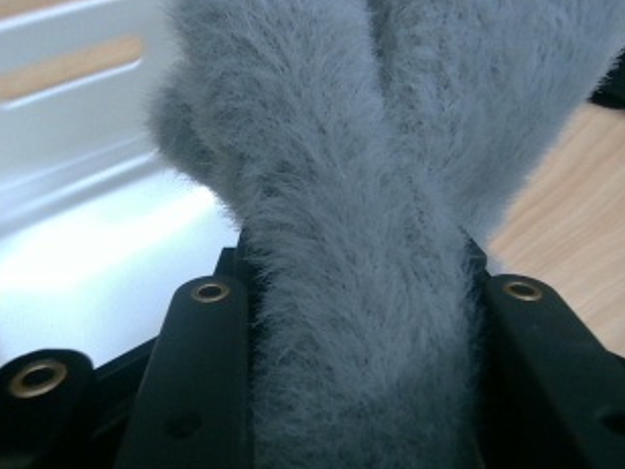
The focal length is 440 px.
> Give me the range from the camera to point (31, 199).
0.233 meters
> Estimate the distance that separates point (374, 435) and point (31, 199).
0.234 meters
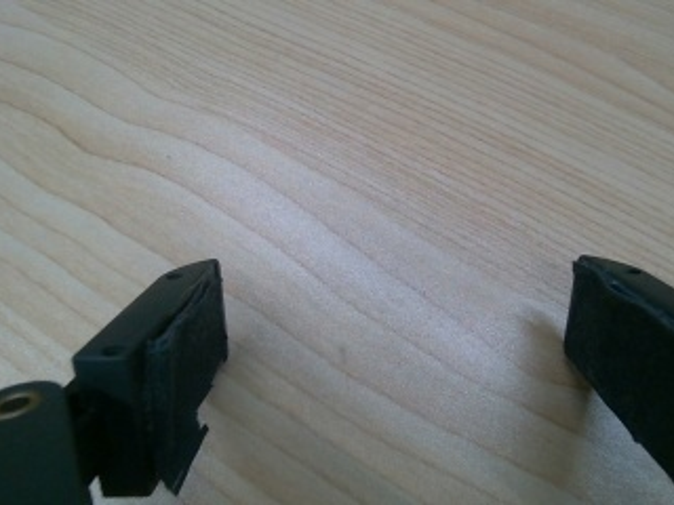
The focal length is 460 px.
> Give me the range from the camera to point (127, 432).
0.061 meters
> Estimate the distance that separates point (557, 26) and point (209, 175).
0.131 meters
